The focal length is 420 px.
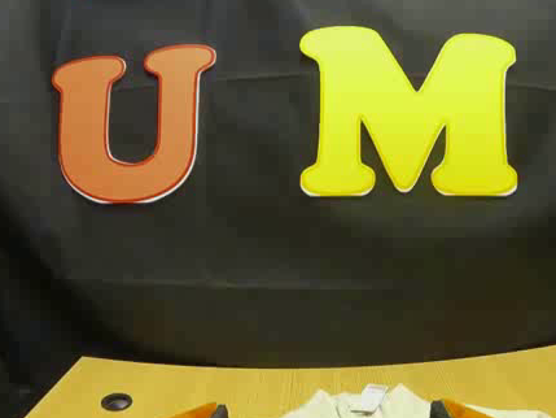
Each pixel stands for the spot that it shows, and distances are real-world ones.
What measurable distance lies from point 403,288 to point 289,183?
0.871ft

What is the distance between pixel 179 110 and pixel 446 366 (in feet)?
2.23

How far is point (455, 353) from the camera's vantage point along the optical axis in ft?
2.15

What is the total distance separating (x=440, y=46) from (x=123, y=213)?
1.990 feet

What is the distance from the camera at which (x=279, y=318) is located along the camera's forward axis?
672 millimetres

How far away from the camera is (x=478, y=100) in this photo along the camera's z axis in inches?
22.46

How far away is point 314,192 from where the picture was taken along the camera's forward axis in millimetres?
623

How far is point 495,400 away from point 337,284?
335mm

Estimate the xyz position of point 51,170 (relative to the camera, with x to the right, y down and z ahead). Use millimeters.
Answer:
(-429, -86, 696)

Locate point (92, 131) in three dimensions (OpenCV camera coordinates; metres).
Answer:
(-0.334, -0.158, 0.680)

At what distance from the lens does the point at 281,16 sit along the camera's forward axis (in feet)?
2.02

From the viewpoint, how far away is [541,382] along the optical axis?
0.55 m

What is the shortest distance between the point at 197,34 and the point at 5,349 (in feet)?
2.81

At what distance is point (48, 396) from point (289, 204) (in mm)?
571

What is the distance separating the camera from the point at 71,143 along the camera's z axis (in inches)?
27.07

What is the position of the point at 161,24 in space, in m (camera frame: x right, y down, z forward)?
(-0.218, -0.373, 0.656)

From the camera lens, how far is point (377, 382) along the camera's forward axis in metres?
0.62

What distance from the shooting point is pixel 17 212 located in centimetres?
69.2
